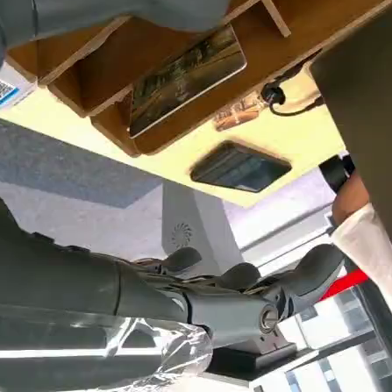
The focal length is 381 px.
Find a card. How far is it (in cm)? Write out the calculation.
Pixel: (187, 76)
Opposite edges: (131, 111), (239, 44)
Size in pixels = √((239 - 131)² + (111 - 44)²) = 127 px
Physical size ≈ 5.3 cm
Distance = focal length × physical size / size in pixels = 381 × 5.3 / 127 = 15.9 cm
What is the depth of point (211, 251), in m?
1.280
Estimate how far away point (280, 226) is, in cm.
353.3
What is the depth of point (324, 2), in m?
0.173
